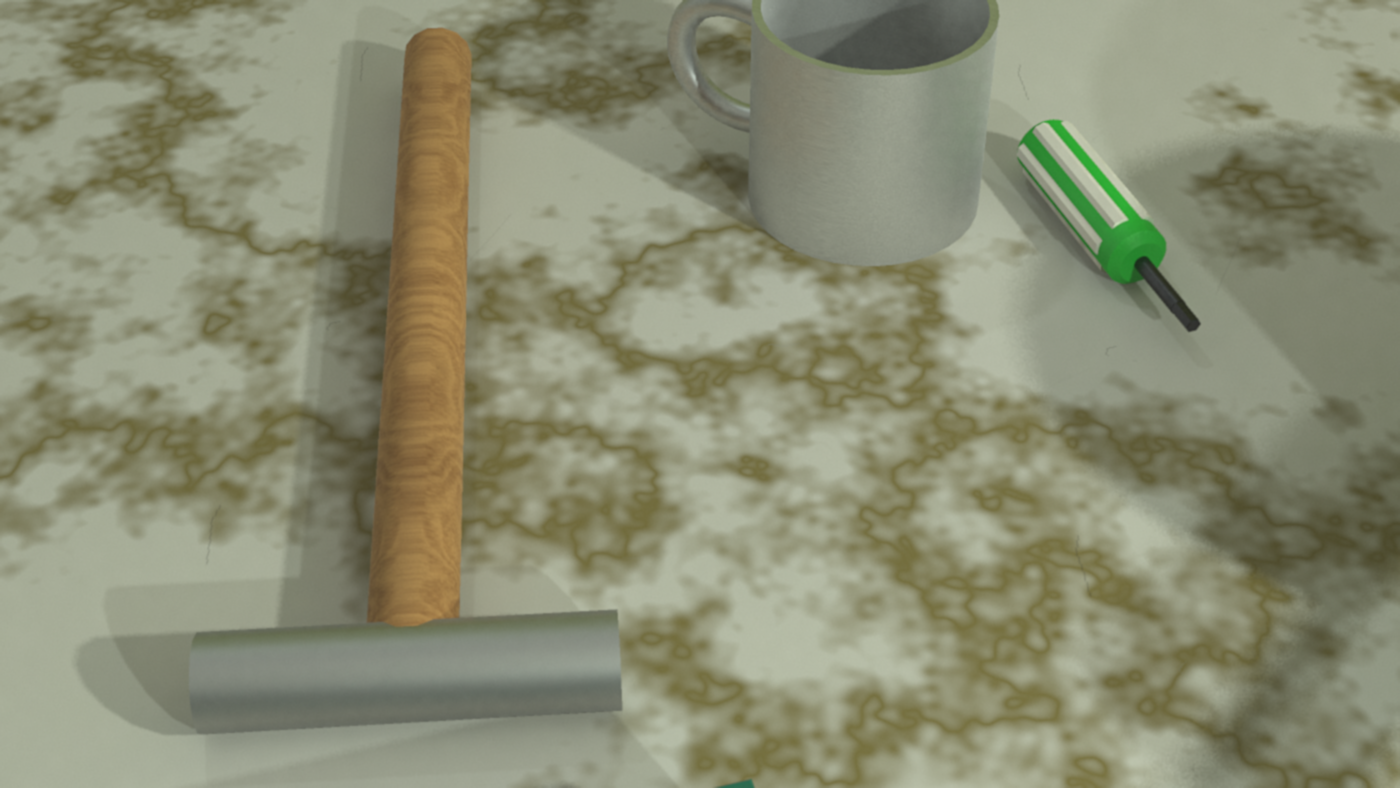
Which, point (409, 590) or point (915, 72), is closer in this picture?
point (409, 590)

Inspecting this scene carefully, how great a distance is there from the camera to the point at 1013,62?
778mm

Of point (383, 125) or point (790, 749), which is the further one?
point (383, 125)

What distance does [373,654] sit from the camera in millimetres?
522

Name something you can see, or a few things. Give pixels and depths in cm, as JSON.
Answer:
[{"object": "mug", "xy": [855, 128], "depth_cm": 64.8}]

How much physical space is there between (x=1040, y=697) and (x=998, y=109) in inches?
11.09

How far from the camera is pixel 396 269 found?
64.8 centimetres

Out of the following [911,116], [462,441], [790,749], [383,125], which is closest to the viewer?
[790,749]

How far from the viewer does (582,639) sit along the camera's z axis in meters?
0.525

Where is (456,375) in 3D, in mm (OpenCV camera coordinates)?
(-73, -6, 612)

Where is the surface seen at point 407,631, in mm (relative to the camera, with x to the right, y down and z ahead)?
(-76, 62, 527)

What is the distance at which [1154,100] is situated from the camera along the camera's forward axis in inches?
29.85

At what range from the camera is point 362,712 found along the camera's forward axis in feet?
1.714

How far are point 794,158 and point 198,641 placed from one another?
0.257 meters

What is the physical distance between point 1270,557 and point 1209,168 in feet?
0.632

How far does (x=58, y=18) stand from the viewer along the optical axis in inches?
31.57

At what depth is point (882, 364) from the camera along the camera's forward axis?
646 mm

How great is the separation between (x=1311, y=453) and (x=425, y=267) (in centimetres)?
27.9
